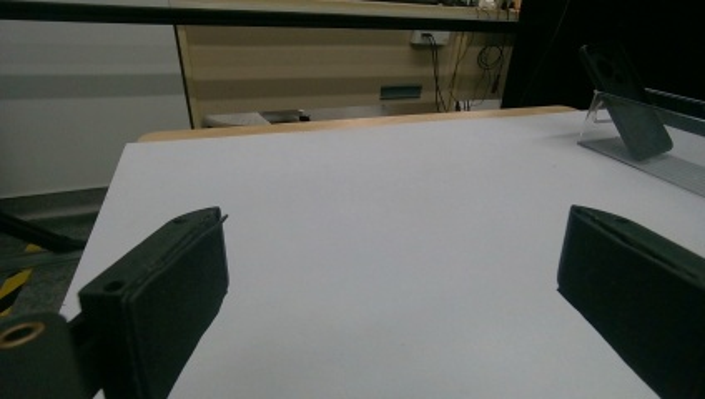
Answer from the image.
How far back from the lens is the phone case located at (626, 103), in cm? A rough figure will do. Just the number. -> 43
How far back from the lens is the point at (571, 180), in cm? A rough figure will do. Just the number. -> 39
How far back from the lens is the point at (524, 128), in cm? A rough figure will do. Just the number. -> 54
How far back from the lens is the table located at (374, 216), in cm? A rough figure will do. Just the number. -> 31
How far back from the lens is the point at (59, 241), in cm? A rough figure will do. Just the number. -> 117
